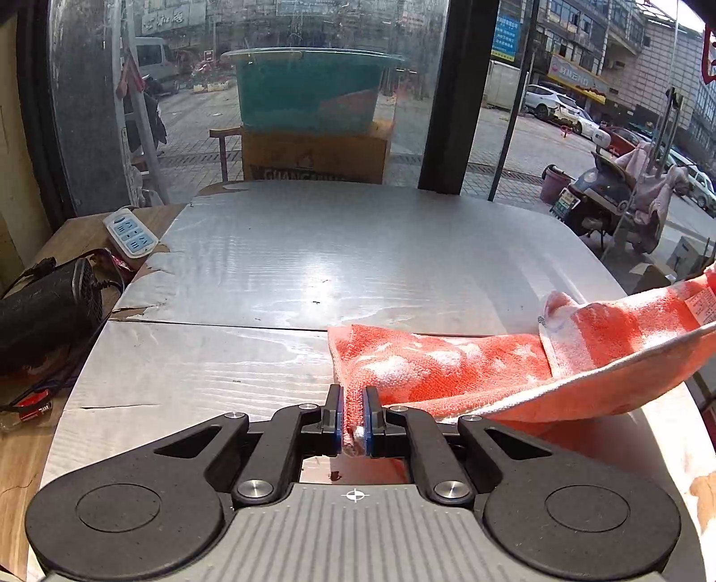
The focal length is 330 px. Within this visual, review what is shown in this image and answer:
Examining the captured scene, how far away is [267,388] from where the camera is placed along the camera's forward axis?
23.4cm

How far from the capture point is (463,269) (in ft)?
1.206

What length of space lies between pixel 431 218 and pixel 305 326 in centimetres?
26.7

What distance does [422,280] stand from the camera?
1.126 ft

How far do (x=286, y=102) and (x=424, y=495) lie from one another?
1.951ft

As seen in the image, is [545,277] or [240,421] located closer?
[240,421]

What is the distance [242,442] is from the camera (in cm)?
8.7

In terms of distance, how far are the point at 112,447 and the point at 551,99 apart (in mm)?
6652

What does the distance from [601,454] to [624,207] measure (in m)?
2.601

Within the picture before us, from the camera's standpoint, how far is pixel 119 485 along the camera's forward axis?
5.1 cm

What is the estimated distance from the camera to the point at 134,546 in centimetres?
3.7

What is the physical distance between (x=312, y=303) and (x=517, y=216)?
0.409 metres

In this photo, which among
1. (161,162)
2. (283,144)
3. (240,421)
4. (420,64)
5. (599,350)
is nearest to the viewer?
(240,421)

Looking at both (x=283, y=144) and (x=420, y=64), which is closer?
(x=420, y=64)

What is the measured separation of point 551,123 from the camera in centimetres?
447.0

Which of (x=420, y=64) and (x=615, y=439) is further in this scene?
(x=420, y=64)

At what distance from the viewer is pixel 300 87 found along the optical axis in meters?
0.459

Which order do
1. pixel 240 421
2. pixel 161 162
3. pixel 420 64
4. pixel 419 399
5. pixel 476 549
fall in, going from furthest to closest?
pixel 161 162 → pixel 420 64 → pixel 419 399 → pixel 240 421 → pixel 476 549

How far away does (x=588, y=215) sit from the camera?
203.3 cm

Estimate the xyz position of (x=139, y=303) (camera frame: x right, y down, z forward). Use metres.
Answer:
(-0.212, -0.010, 0.282)

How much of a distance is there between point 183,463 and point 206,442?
0.063 ft

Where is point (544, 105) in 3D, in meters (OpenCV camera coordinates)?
(3.344, -3.676, 4.372)

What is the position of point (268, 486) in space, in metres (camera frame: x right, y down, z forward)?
(-0.018, 0.035, 0.061)
